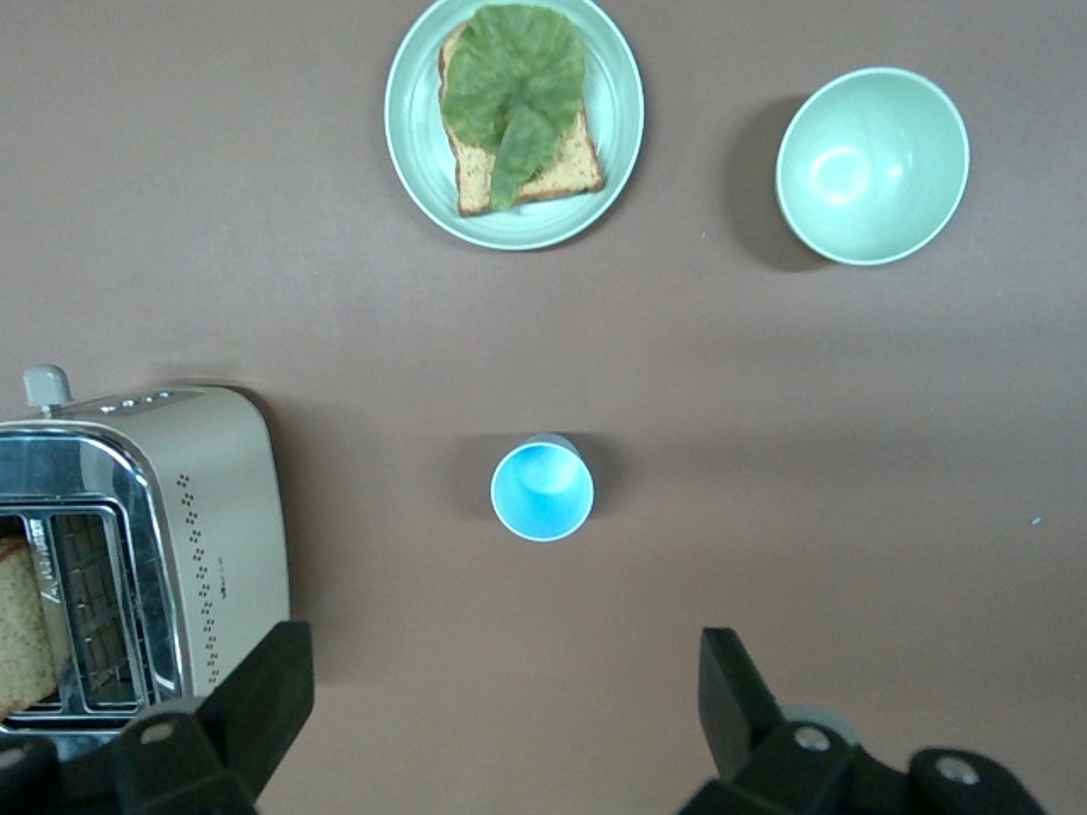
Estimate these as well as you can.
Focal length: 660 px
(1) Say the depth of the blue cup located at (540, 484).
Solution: 57 centimeters
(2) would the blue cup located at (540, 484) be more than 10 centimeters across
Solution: No
